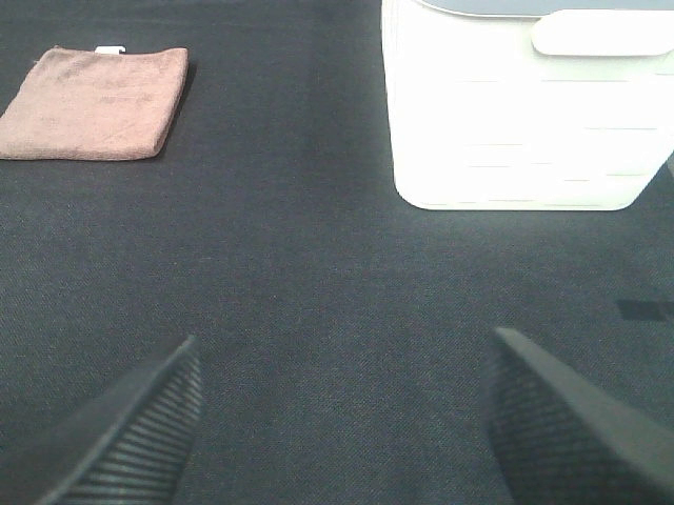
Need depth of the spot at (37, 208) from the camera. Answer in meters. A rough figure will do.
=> 0.46 meters.
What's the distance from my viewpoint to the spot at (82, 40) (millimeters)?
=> 629 millimeters.
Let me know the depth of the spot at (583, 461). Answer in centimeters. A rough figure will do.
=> 8 centimeters.
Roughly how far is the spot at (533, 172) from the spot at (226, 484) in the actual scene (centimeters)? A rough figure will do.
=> 32 centimeters.
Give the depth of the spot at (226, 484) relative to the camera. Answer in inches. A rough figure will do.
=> 13 inches.
